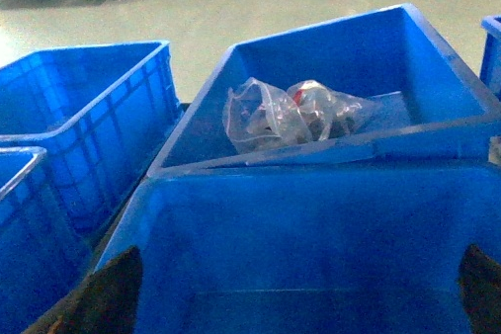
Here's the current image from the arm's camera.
Relative to the end effector, the empty bin at 335,258 falls on the right.
Looking through the camera, the empty bin at 335,258 is about 41 cm away.
